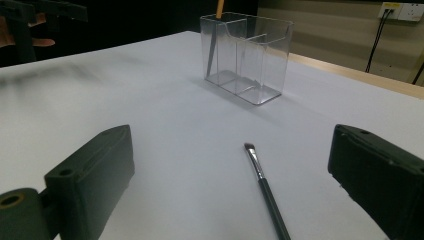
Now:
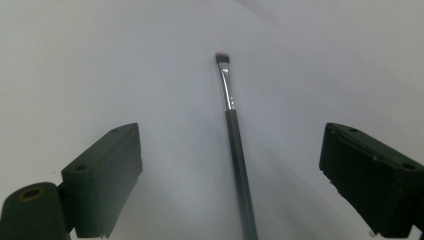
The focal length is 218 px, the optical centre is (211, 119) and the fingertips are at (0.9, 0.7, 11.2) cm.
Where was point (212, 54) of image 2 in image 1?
[241, 144]
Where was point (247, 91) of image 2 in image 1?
[272, 168]
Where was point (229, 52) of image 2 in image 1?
[254, 143]
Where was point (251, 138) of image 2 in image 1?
[282, 200]
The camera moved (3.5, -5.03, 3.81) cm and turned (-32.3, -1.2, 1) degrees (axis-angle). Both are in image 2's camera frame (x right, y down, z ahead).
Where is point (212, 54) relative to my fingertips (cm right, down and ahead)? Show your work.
Same point in image 1: (241, 144)
Lens distortion: small
With the camera's turn undone = (241, 144) rotated by (32.3, 1.2, -1) degrees = (248, 13)
Disparity in y = 13 - 54 = -41 px
Pixels from centre = 13 - 119 = -106 px
Depth = (focal length * move down - pixels from centre * move ahead) / disparity = (218 * (-5.03) - (-106) * 3.81) / (-41) = (-1096.54 - (-403.86)) / (-41) = -692.68 / (-41) = 16.9 cm
Right of the camera = (x - centre x) * depth / focal length = (212 - 211) * 16.9 / 218 = 0.1 cm
Down from the camera = (y - centre y) * depth / focal length = (54 - 119) * 16.9 / 218 = -5.0 cm
Offset = (right, down, depth) - fingertips = (0.1, -5.0, 16.9) - (0.9, 0.7, 11.2) = (-0.8, -5.7, 5.7) cm
Would closing now pinch that exact spot? no
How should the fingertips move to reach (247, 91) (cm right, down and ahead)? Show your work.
Same point in image 1: (272, 168)
Lens distortion: small
With the camera's turn undone = (272, 168) rotated by (32.3, 1.2, -1) degrees = (279, 40)
Disparity in y = 40 - 91 = -51 px
Pixels from centre = 40 - 119 = -79 px
Depth = (focal length * move down - pixels from centre * move ahead) / disparity = (218 * (-5.03) - (-79) * 3.81) / (-51) = (-1096.54 - (-300.99)) / (-51) = -795.55 / (-51) = 15.6 cm
Right of the camera = (x - centre x) * depth / focal length = (247 - 211) * 15.6 / 218 = 2.6 cm
Down from the camera = (y - centre y) * depth / focal length = (91 - 119) * 15.6 / 218 = -2.0 cm
Offset = (right, down, depth) - fingertips = (2.6, -2.0, 15.6) - (0.9, 0.7, 11.2) = (1.7, -2.7, 4.4) cm
Would closing now pinch that exact spot? no
